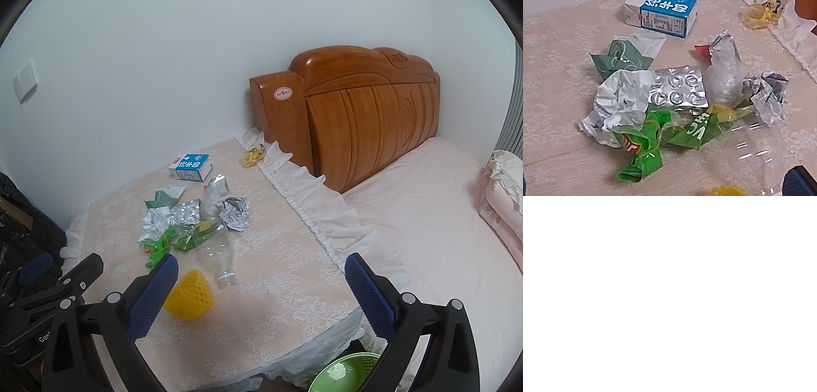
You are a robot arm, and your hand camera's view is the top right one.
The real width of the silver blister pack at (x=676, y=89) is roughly 6.4 centimetres.
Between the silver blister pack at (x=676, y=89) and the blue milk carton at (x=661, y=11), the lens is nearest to the silver blister pack.
